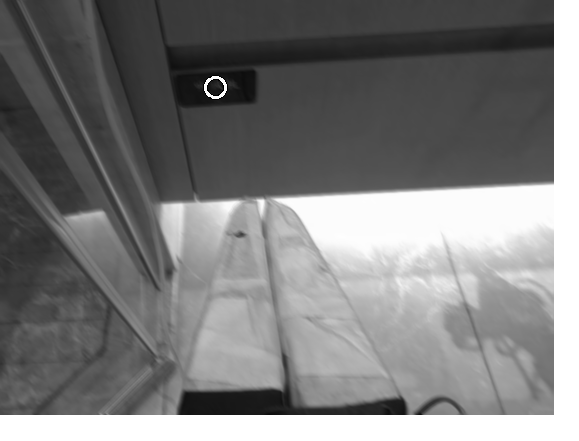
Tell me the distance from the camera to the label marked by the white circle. Roughly 0.501 m.
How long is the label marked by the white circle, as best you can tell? Roughly 0.098 m.
